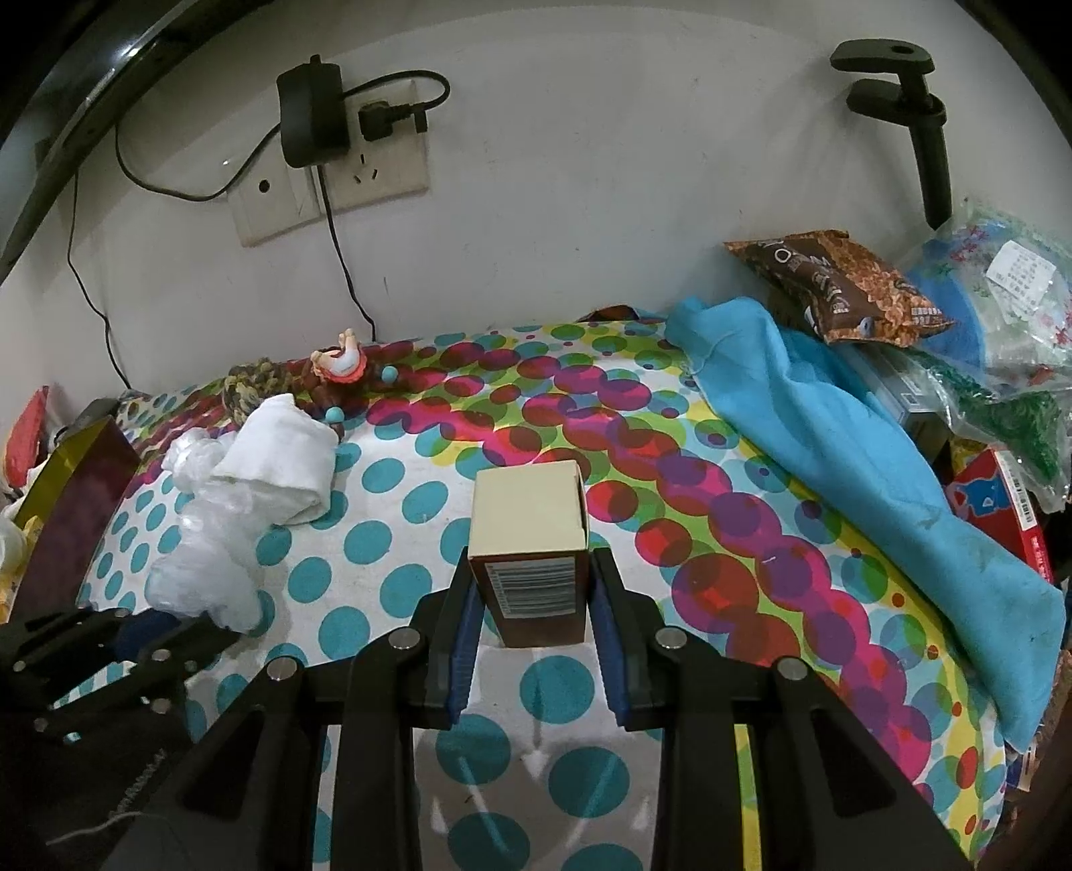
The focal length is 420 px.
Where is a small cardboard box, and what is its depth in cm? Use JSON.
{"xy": [511, 557], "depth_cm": 8.7}
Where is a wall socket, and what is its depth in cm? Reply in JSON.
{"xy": [273, 197], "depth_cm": 20.5}
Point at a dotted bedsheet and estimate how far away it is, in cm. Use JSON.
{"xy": [742, 557], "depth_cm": 14.7}
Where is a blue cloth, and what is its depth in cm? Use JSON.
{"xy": [779, 385], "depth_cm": 16.5}
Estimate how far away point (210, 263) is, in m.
0.224
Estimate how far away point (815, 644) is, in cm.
11.4
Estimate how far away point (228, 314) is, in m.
0.256
